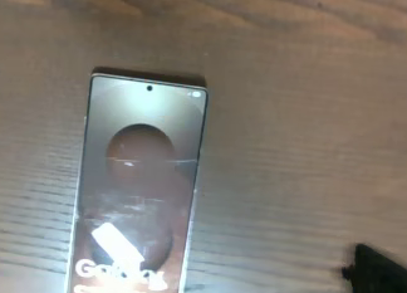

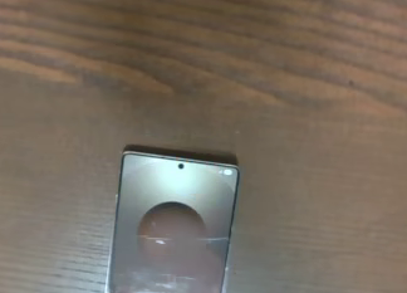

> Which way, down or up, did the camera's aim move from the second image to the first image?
down
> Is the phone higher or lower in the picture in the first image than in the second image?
higher
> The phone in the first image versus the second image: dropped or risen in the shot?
risen
